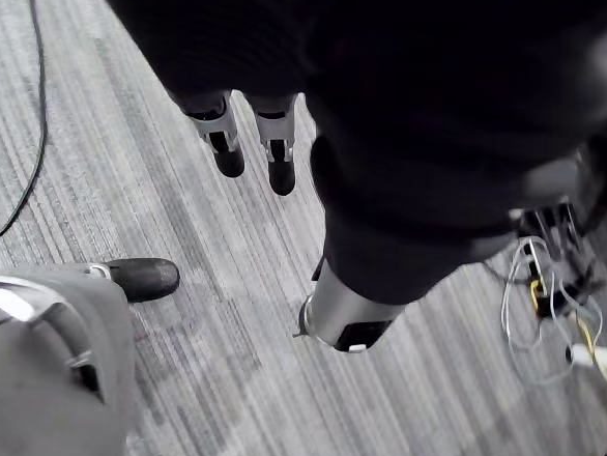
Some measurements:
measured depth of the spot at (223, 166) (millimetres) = 191
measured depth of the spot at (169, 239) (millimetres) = 581
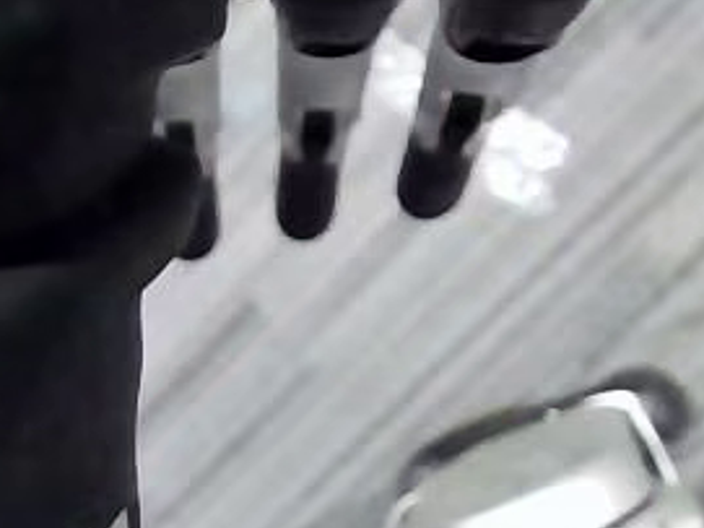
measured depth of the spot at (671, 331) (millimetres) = 570
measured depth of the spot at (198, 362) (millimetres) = 606
